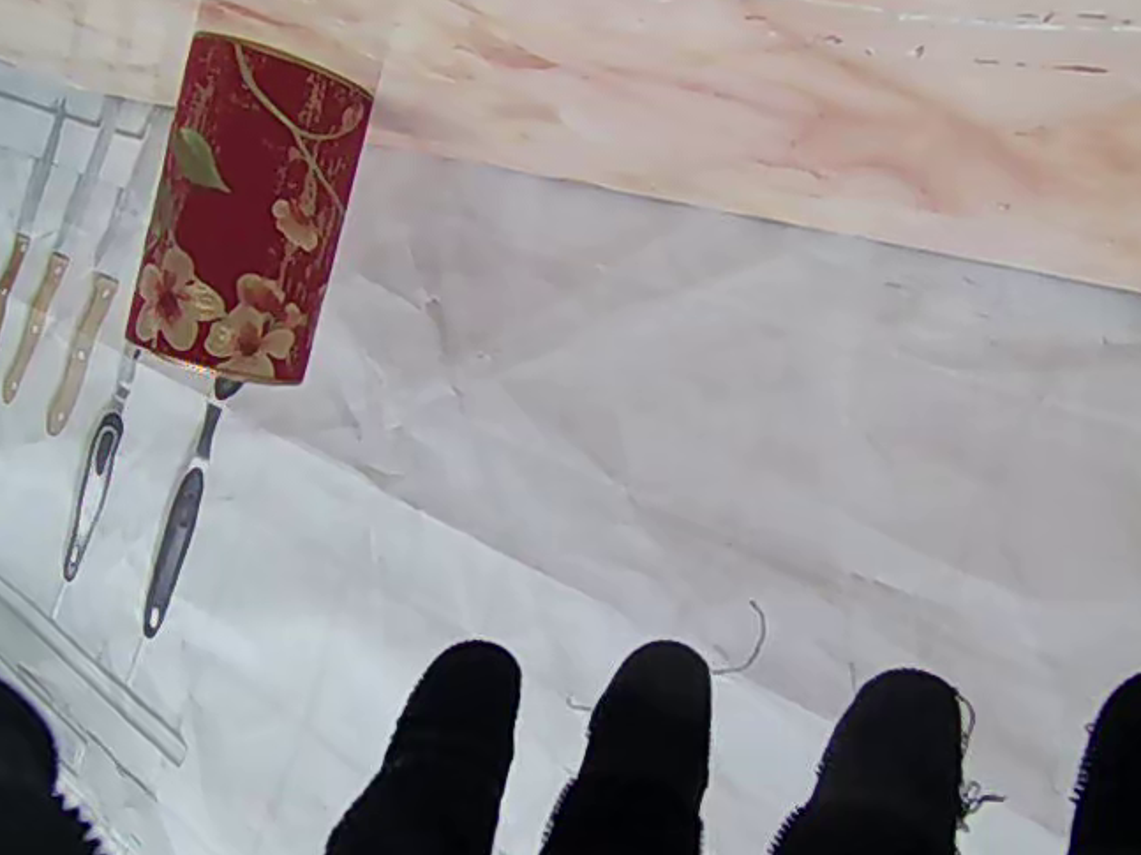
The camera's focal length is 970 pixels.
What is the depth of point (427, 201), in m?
0.658
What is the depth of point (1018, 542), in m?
0.462
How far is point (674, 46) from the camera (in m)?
0.310
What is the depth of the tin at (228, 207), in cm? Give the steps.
Actual span: about 9.2 cm
Edges: (159, 190), (339, 236)
Span in pixels = sqrt((339 - 159)^2 + (236 - 190)^2) = 186 px
Distance from the camera = focal length * actual span / span in pixels = 970 * 9.2 / 186 = 48.0 cm
